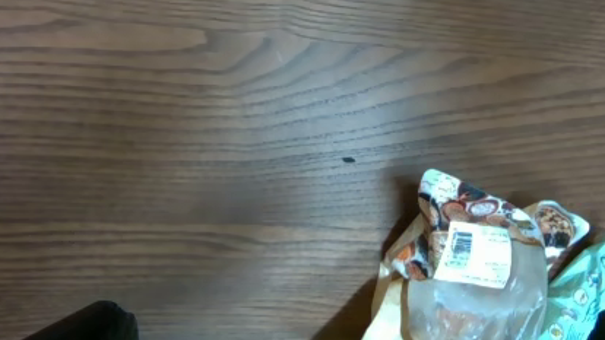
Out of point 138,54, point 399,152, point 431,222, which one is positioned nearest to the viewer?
point 431,222

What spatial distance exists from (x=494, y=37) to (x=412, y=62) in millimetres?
66

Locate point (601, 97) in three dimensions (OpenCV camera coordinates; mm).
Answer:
(230, -56, 339)

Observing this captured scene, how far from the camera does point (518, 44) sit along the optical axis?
1.080 ft

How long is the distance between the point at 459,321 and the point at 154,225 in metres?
0.205

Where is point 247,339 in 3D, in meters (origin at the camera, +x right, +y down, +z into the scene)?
(-0.035, 0.112, 0.322)

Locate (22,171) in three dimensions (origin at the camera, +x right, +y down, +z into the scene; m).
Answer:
(-0.164, 0.001, 0.301)

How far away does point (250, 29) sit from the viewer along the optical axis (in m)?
0.309

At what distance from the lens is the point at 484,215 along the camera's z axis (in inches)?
11.13

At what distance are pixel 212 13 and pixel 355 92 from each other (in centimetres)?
10.4

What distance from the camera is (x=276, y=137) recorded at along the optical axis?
31.5cm

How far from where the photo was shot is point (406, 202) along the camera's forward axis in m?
0.327

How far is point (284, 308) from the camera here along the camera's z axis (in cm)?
32.3

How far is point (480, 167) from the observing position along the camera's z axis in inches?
13.05

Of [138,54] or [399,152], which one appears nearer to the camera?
[138,54]

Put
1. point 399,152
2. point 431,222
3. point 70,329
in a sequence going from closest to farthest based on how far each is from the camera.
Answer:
1. point 70,329
2. point 431,222
3. point 399,152

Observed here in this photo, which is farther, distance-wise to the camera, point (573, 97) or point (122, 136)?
point (573, 97)

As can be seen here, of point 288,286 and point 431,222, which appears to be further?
point 288,286

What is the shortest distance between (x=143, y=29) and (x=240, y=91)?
0.068 metres

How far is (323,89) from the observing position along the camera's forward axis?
1.037 feet

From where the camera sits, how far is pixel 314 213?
321 millimetres

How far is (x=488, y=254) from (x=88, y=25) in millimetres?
280

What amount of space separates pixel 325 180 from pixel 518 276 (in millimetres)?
140
